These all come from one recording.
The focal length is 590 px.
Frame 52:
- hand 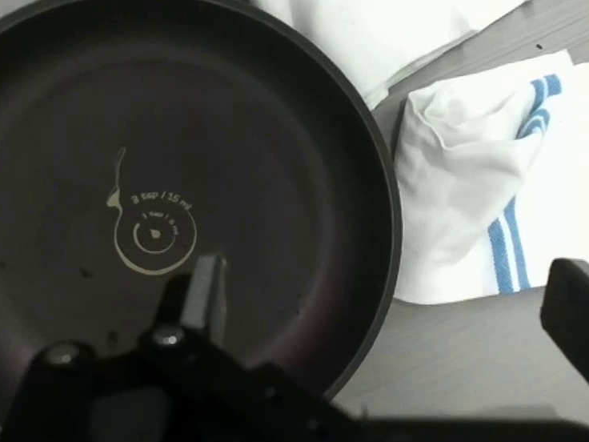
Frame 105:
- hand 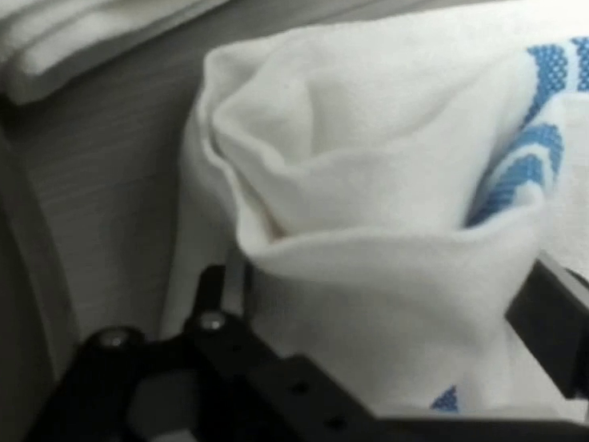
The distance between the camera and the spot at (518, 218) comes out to 13 cm.
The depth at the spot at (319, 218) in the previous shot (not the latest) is 42 cm.
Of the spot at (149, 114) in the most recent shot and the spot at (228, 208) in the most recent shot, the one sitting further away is the spot at (149, 114) in the most recent shot.
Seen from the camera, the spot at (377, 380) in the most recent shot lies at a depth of 15 cm.
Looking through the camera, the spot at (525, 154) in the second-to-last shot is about 37 cm away.
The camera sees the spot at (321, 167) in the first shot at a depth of 41 cm.
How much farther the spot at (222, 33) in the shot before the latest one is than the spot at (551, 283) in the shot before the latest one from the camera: 20 cm.
